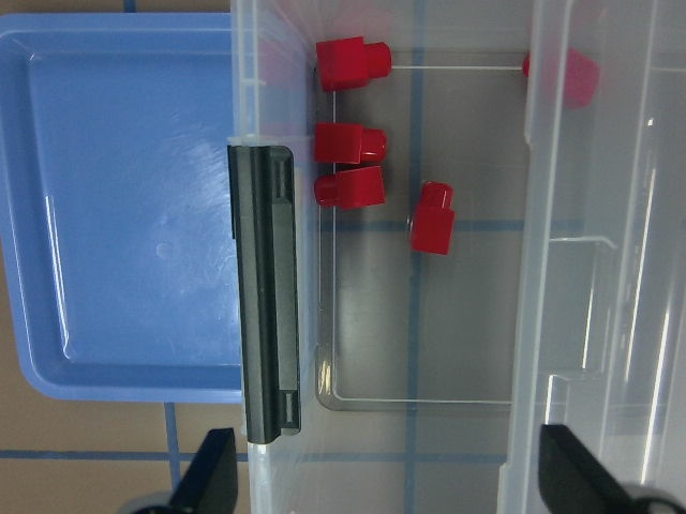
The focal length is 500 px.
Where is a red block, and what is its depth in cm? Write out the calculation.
Position in the image: (348, 61)
Edges: (318, 67), (390, 57)
Apparent size = √((390 − 318)² + (67 − 57)²) = 73 px
Real size ≈ 5.7 cm
Depth = focal length × real size / apparent size = 500 × 5.7 / 73 = 39.0 cm
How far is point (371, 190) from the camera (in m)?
0.40
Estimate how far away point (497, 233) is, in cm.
44.5
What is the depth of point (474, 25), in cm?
38.7
